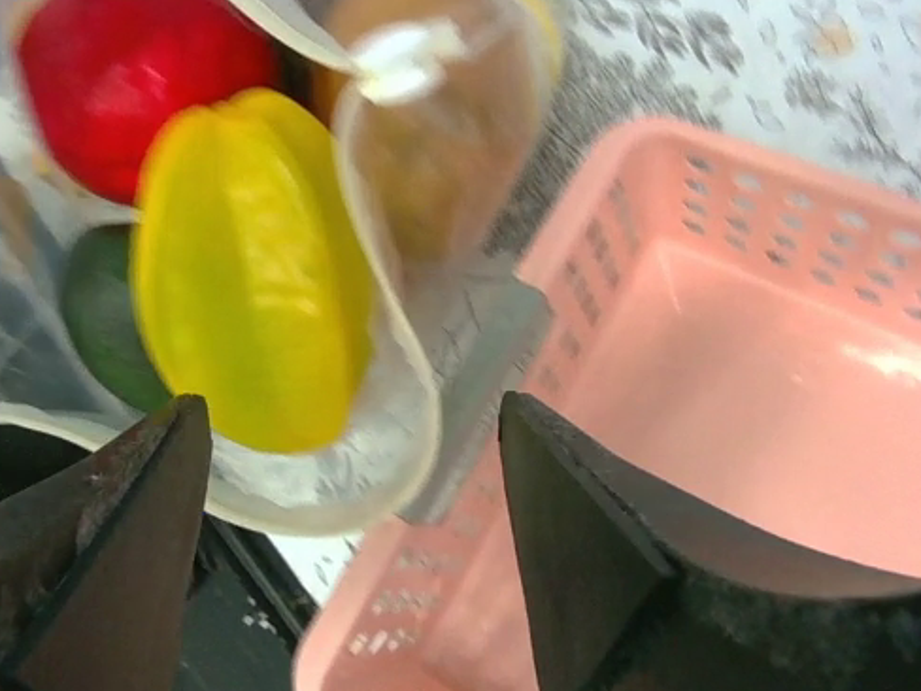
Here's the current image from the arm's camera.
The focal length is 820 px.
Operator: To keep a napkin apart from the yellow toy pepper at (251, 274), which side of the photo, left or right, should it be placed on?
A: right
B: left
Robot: A: right
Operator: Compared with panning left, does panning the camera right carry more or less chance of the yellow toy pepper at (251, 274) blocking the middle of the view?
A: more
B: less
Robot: B: less
